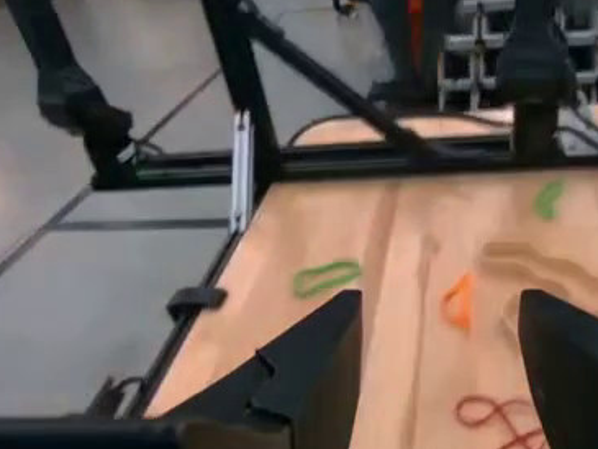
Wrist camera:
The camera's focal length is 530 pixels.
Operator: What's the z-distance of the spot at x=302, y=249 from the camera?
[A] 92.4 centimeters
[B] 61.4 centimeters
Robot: B
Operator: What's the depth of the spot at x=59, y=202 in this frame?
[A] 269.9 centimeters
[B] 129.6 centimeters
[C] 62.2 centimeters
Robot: A
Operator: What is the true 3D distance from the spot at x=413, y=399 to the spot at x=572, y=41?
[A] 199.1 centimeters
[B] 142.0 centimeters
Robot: A
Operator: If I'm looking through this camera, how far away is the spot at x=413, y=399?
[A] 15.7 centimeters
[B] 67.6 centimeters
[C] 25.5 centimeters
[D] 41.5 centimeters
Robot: D
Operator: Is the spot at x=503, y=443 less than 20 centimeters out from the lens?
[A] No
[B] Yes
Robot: A
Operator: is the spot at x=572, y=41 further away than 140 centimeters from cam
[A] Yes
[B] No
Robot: A
